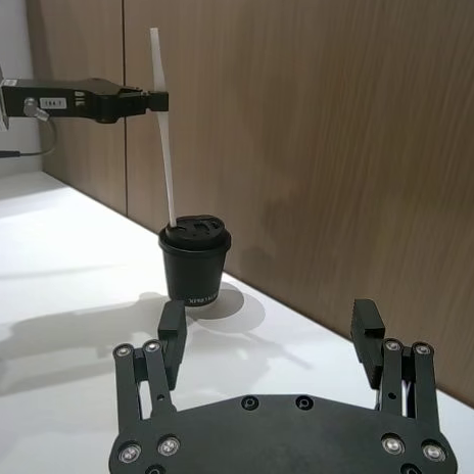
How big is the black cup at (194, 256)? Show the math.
Real size ~ 11.2 cm
Edges: (194, 216), (194, 305)
Size in the image = 305 - 216 = 89 px
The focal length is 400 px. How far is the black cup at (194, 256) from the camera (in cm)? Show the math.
Depth = focal length * real size / size in the image = 400 * 11.2 / 89 = 50.3 cm
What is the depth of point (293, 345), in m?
0.47
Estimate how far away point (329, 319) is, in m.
0.50
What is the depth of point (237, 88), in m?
0.50
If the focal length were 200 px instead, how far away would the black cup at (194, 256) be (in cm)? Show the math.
Depth = focal length * real size / size in the image = 200 * 11.2 / 89 = 25.2 cm
